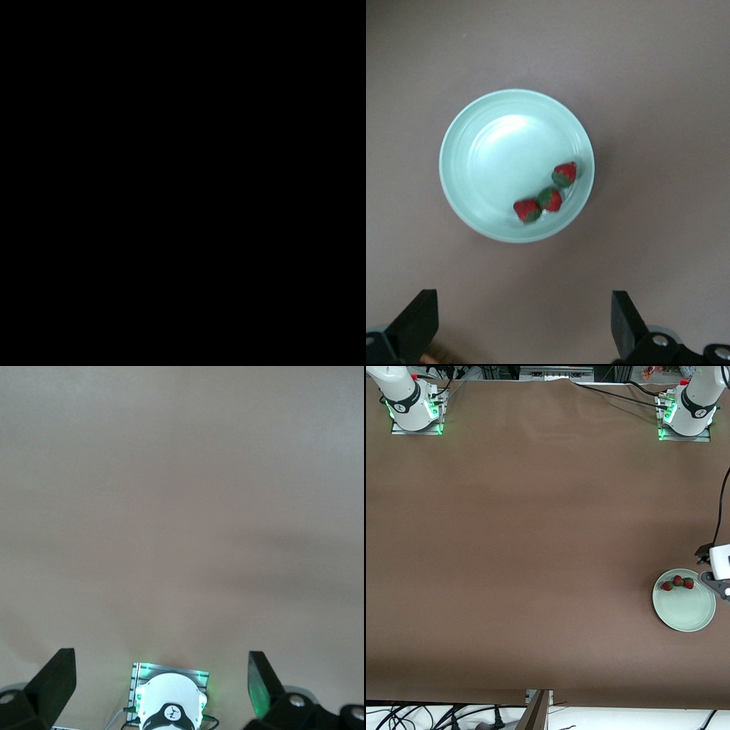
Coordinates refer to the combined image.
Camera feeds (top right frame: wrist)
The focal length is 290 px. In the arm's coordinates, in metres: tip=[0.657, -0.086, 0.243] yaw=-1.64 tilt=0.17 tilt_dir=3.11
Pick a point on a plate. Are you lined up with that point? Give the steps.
Plate: at (482, 152)
Where the gripper would land: (535, 186)
Error right in the picture ≈ -0.069 m
Error up in the picture ≈ 0.048 m
Picture right, in the arm's axes = (cos(yaw), sin(yaw)) = (cos(-1.64), sin(-1.64)) = (-0.069, -0.998)
Picture up, in the arm's axes = (-sin(yaw), cos(yaw)) = (0.998, -0.069)
Move = error right × picture right + error up × picture up = -0.069 × (-0.069, -0.998) + 0.048 × (0.998, -0.069) = (0.053, 0.066) m
Goal = tip + move = (0.657, -0.086) + (0.053, 0.066) = (0.710, -0.020) m
Length of the move = √(0.053² + 0.066²) = 0.085 m
Lined up (within 0.02 m)? 0.085 ≥ 0.02, so no
